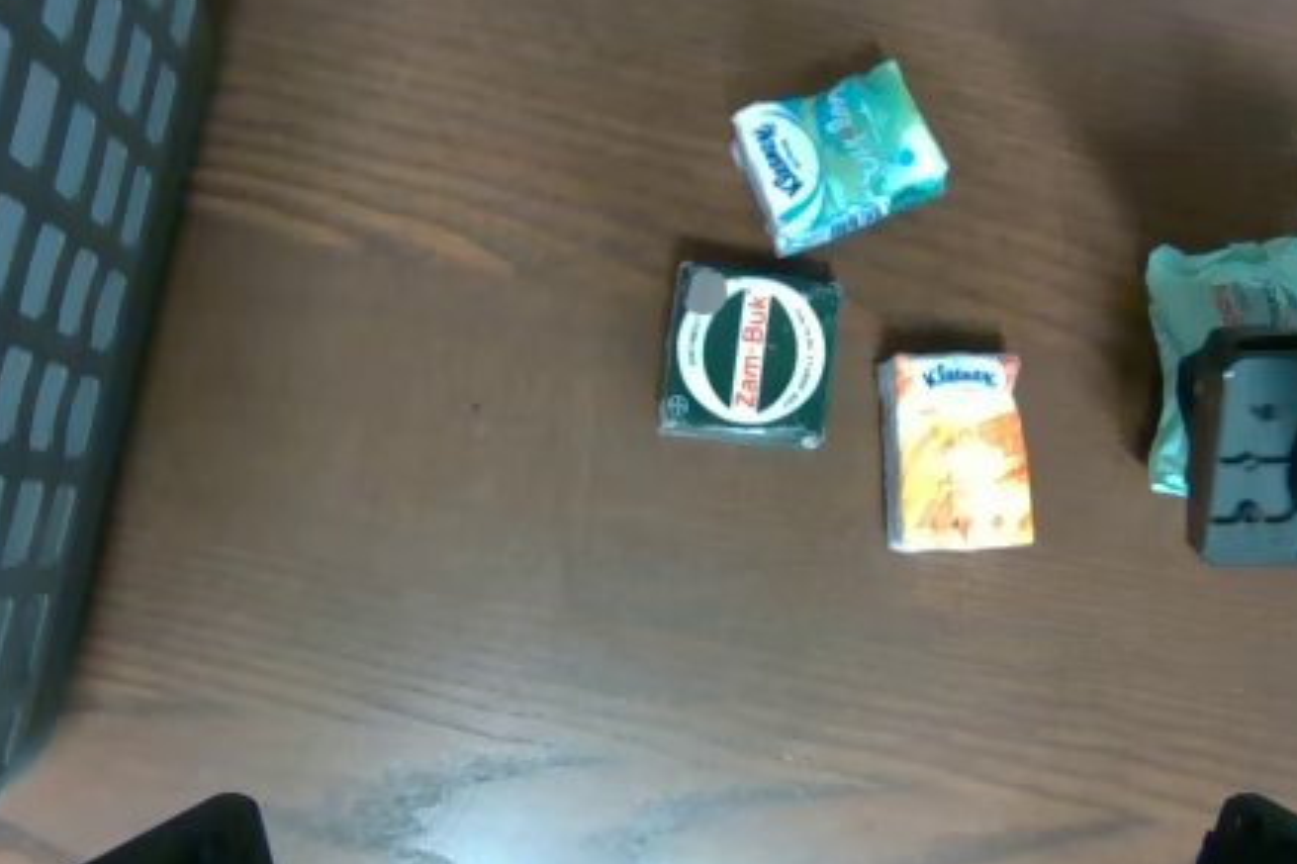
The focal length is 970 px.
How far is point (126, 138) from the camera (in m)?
0.299
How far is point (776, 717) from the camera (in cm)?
37.7
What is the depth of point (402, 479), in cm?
36.9
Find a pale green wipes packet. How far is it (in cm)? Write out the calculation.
Location: (835, 152)
Edge pixels: (752, 187), (924, 123)
Apparent span = √((924 − 752)² + (187 − 123)²) = 184 px
Physical span ≈ 7.0 cm
Distance from the camera = focal length × physical span ÷ apparent span = 970 × 7.0 ÷ 184 = 36.9 cm
